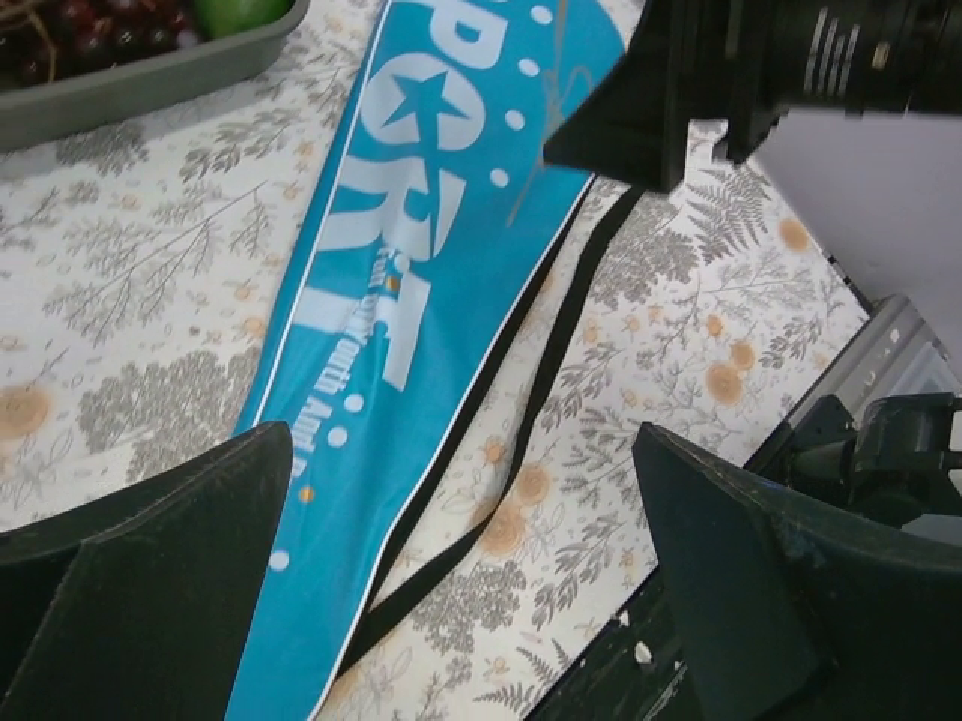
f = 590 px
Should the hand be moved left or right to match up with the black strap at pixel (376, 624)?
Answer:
Left.
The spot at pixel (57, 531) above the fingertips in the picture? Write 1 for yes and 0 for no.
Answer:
0.
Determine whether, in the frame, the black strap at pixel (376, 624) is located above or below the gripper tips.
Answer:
Below.
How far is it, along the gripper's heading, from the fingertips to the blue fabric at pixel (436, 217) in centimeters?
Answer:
27.4 centimeters.
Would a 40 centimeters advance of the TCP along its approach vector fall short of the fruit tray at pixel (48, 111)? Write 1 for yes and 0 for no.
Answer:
0
